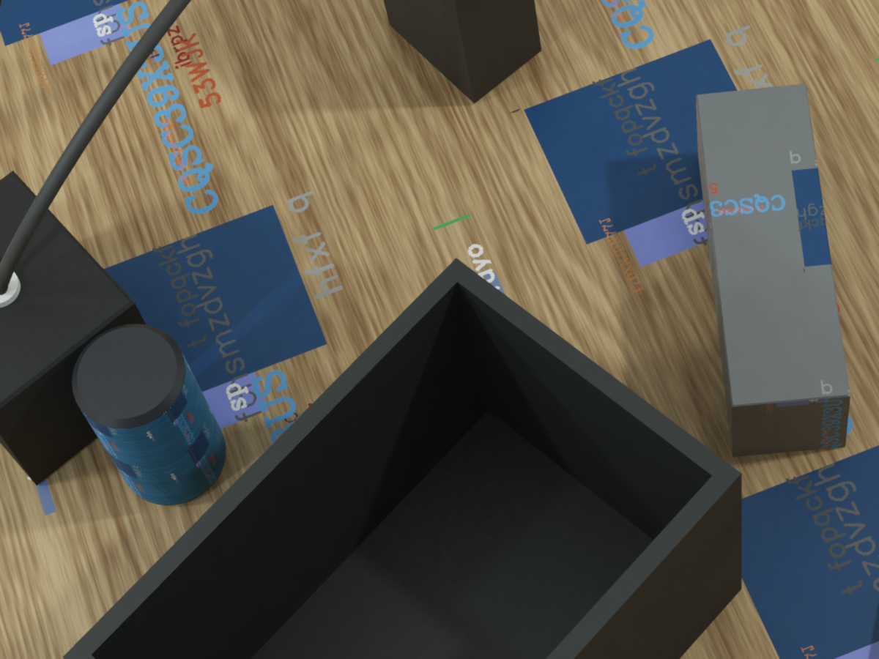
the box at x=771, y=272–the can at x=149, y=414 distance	0.37 metres
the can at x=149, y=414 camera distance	1.26 metres
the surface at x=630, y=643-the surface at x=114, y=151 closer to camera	the surface at x=630, y=643
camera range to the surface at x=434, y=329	1.23 metres
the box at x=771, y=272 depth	1.31 metres
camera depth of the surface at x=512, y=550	1.32 metres
